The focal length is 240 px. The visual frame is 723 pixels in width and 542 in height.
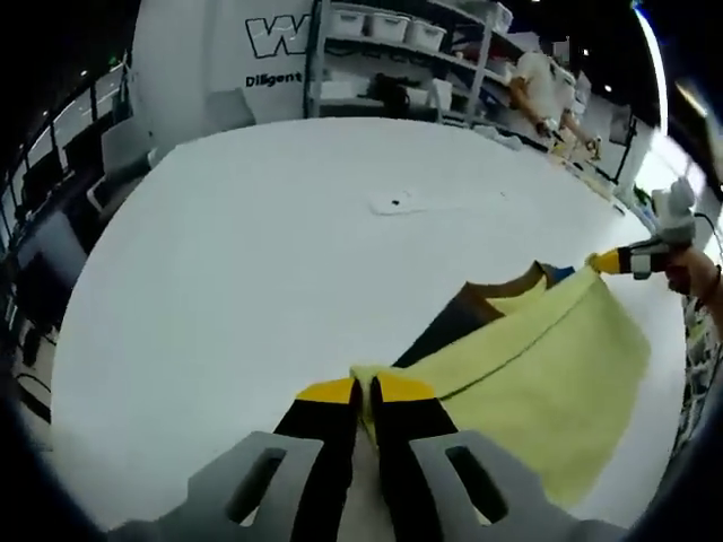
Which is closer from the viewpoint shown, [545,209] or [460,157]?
[545,209]

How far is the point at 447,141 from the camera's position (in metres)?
0.583

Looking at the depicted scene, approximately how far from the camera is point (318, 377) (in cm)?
13.7

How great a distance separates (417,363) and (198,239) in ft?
0.807

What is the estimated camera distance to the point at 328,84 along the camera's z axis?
1.357m

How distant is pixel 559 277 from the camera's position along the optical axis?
0.217 m

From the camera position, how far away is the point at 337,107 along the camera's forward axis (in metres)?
1.569

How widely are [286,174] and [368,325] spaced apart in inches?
10.83

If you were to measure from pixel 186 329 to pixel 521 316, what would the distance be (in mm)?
266

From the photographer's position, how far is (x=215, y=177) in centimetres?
32.2

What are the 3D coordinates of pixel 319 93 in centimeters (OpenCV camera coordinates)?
(-34.2, -128.0, 135.6)

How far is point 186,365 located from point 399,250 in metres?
0.208

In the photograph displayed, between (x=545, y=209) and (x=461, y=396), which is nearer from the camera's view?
(x=461, y=396)

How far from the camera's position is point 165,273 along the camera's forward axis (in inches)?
6.99

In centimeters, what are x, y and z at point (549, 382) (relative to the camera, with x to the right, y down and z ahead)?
(13.3, 8.1, 12.2)

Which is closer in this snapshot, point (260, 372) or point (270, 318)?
point (260, 372)

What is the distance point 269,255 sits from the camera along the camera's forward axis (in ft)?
0.679
